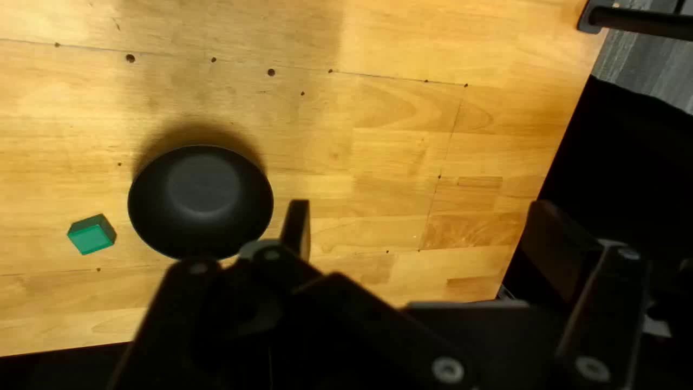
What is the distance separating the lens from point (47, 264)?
1.683 feet

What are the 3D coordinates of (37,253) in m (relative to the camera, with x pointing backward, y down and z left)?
(-0.504, 0.073, 0.394)

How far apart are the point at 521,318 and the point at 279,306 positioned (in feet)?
0.201

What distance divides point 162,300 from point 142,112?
0.437 metres

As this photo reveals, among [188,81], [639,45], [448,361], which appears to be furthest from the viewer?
[639,45]

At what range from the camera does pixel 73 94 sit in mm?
438

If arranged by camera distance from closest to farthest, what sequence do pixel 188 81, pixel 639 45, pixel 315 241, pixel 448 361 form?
pixel 448 361
pixel 188 81
pixel 315 241
pixel 639 45

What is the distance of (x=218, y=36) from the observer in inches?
17.51

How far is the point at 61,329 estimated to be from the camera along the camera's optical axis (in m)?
0.556

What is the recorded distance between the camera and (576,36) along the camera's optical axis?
0.567 meters

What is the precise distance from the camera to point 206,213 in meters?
0.533

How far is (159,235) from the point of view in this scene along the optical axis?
48.8 centimetres

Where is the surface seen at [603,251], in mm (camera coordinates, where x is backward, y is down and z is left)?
(-122, 17, -79)

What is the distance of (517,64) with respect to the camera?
0.561 m

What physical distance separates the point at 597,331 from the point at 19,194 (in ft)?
1.926

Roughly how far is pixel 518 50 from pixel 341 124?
26.9 centimetres

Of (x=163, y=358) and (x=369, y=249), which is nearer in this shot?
(x=163, y=358)

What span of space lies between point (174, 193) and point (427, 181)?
0.359m

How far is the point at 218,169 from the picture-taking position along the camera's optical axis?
1.678 feet

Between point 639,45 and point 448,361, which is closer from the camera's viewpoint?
point 448,361

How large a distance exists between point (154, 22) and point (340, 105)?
8.95 inches

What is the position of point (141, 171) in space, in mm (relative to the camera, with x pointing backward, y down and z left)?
(-450, -28, 234)
